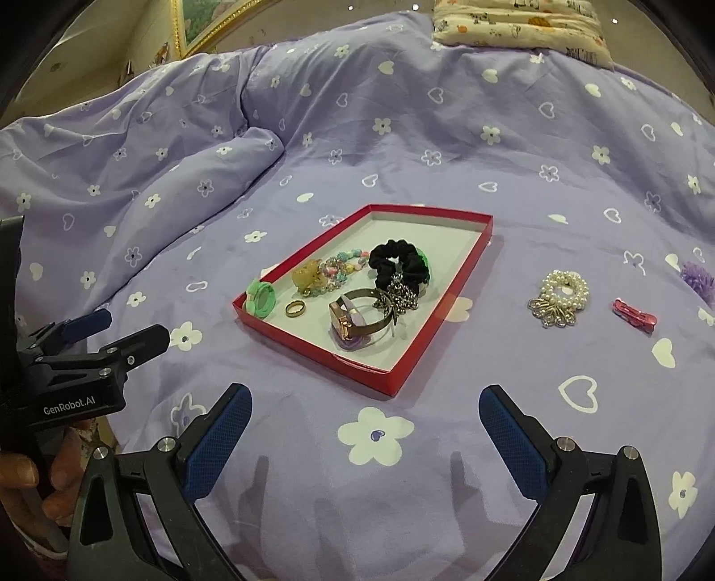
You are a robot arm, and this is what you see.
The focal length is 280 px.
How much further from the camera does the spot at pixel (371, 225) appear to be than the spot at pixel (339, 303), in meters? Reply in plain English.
From the viewpoint, the spot at pixel (371, 225) is farther than the spot at pixel (339, 303) by approximately 0.177 metres.

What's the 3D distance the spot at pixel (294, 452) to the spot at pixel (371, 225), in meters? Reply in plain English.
The segment joining the spot at pixel (294, 452) and the spot at pixel (371, 225) has a length of 0.363 metres.

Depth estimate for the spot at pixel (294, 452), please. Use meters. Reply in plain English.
The camera is separated from the spot at pixel (294, 452) by 0.147 metres.

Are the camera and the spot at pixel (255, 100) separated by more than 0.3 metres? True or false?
True.

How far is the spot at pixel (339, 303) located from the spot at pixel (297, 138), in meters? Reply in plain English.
distance from the spot at pixel (339, 303) to the spot at pixel (297, 138) is roughly 0.653 metres

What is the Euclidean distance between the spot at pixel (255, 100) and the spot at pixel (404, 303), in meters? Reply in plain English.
The spot at pixel (404, 303) lies at a distance from the spot at pixel (255, 100) of about 0.858 metres.

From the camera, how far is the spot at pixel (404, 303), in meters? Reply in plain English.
The distance from the camera to the spot at pixel (404, 303) is 0.258 metres.

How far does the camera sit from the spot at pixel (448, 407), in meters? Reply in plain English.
The camera is separated from the spot at pixel (448, 407) by 0.172 metres.

